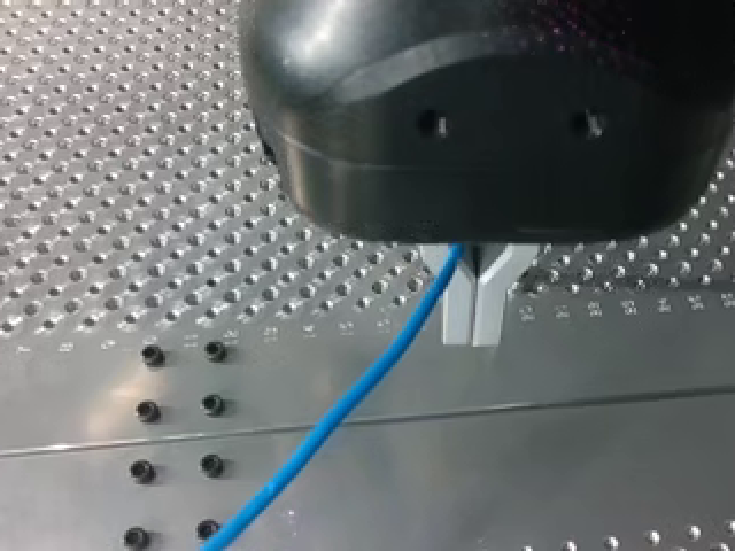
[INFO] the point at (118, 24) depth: 20.2 inches
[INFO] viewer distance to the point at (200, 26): 20.4 inches
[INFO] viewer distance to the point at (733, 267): 15.8 inches
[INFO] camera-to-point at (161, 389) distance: 13.8 inches
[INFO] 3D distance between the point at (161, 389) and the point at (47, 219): 5.3 inches
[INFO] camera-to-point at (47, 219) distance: 16.3 inches
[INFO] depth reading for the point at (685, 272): 15.8 inches
